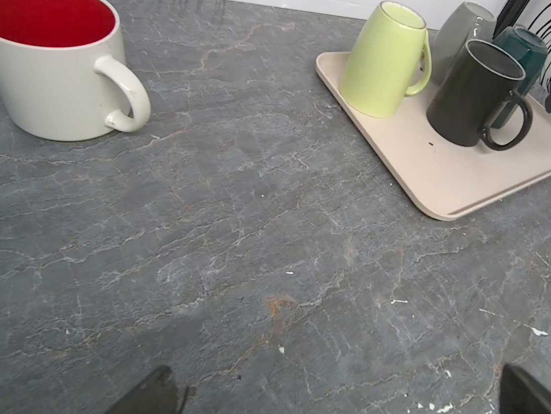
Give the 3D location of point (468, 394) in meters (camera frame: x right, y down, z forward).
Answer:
(0.141, 0.128, 0.238)

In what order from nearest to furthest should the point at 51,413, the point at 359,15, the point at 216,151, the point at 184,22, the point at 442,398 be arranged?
the point at 51,413
the point at 442,398
the point at 216,151
the point at 184,22
the point at 359,15

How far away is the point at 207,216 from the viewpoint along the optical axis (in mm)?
290

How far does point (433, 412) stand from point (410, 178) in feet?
0.681

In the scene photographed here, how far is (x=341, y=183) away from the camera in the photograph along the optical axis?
33.6 cm

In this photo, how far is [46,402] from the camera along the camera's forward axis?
8.29 inches

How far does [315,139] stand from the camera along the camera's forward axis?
0.366 metres

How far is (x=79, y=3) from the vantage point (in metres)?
0.295

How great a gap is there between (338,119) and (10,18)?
288 millimetres

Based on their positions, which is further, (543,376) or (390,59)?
(390,59)

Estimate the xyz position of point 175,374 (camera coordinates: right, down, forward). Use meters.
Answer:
(-0.055, 0.091, 0.225)

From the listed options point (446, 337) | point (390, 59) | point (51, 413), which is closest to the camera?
point (51, 413)

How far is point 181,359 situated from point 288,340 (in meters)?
0.066

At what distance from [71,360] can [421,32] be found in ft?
1.270

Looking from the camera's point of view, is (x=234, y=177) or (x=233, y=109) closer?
(x=234, y=177)

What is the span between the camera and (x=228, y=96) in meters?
0.380

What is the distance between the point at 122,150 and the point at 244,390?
20.4 cm

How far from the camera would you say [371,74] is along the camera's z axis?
0.373 meters

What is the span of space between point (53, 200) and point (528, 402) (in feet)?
0.977

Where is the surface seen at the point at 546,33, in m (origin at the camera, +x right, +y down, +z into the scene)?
(0.576, -0.345, 0.618)

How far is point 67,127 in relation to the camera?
11.52 inches

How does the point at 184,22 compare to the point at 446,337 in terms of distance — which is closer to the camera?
the point at 446,337

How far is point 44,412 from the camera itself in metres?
0.208
